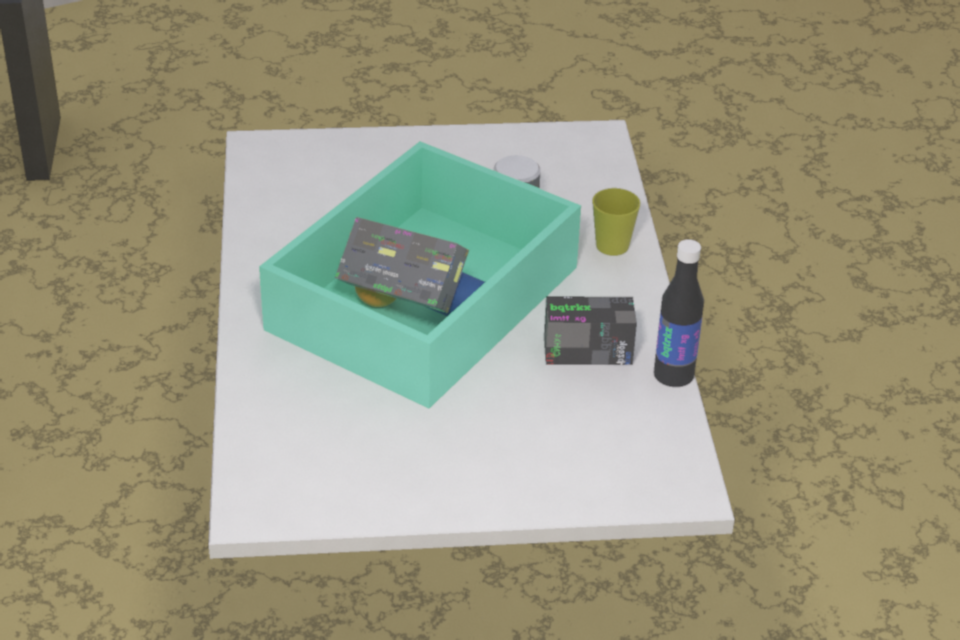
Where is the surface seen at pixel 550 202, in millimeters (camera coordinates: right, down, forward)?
(107, -179, 2677)

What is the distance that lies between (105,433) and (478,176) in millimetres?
1119

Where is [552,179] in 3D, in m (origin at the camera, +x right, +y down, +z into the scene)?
(0.121, -0.234, 2.923)

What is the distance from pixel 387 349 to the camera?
246.1cm

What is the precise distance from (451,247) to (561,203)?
0.812ft

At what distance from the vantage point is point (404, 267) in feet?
8.29

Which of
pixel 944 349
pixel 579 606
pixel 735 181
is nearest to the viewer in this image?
pixel 579 606

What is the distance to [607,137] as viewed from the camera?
302.4cm

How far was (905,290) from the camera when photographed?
3.86 metres

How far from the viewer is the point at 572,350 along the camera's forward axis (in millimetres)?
2541

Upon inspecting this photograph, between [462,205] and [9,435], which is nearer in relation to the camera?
[462,205]

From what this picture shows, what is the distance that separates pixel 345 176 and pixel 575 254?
0.44 meters

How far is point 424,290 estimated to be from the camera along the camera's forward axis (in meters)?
2.50

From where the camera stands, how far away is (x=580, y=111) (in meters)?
4.39

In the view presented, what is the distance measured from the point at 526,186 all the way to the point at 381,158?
0.36 meters

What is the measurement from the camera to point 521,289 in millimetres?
2592

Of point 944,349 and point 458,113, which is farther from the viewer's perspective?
point 458,113

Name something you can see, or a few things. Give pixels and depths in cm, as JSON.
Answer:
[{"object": "box", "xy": [402, 264], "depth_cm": 252.9}, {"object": "cup", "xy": [614, 219], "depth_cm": 270.7}]
